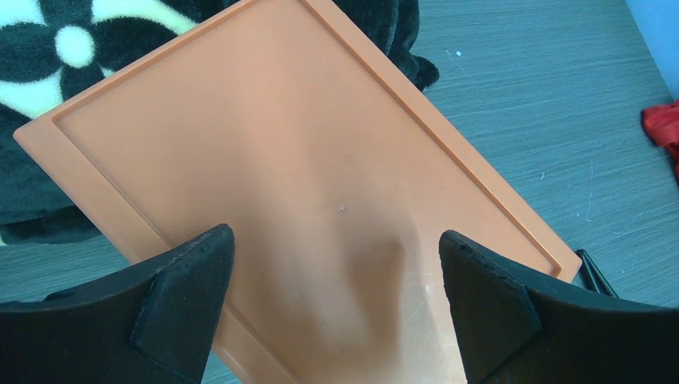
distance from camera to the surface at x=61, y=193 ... 25.8 centimeters.
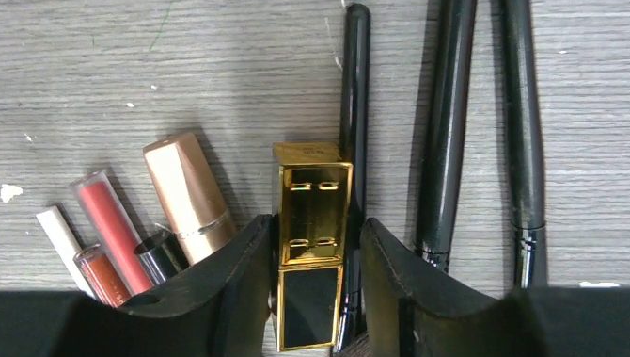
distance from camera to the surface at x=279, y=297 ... 14.3 centimeters.
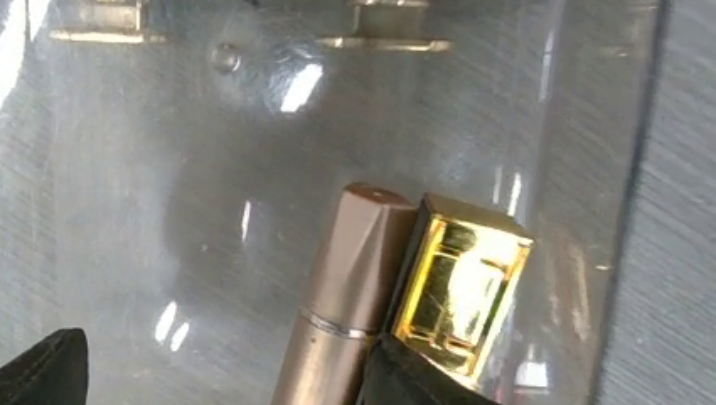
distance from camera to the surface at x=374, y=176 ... 26.5 centimeters.
